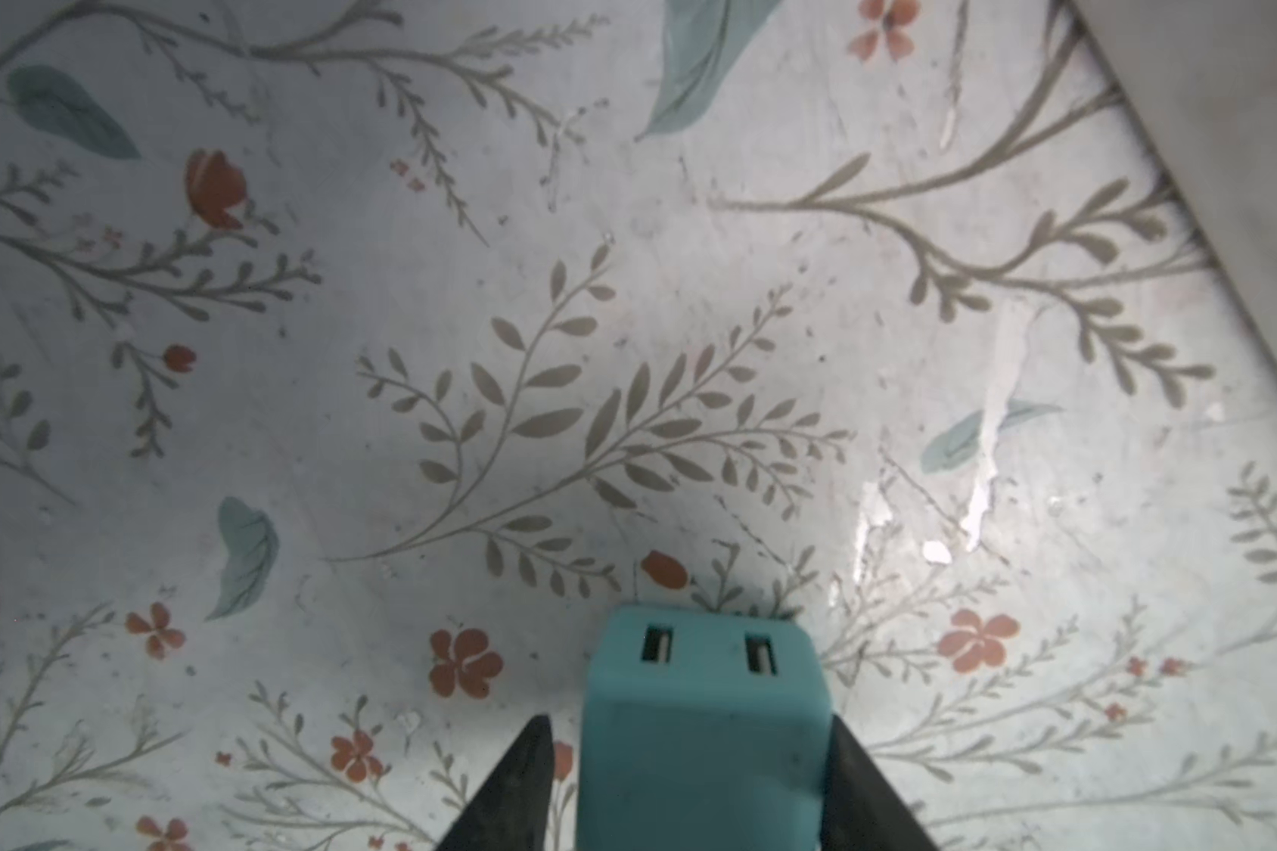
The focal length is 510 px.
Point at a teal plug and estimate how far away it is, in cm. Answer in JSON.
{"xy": [707, 701], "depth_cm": 7.8}
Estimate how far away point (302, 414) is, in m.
0.098
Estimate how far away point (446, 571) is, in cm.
10.4
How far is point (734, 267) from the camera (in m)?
0.087
